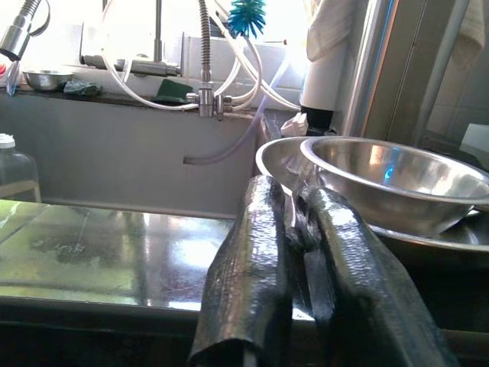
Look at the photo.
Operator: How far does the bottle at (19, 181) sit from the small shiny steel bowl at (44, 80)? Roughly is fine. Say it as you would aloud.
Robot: nineteen centimetres
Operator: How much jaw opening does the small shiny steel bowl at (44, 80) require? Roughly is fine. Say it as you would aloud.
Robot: four centimetres
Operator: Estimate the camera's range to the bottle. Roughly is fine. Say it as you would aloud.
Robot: fifty-three centimetres
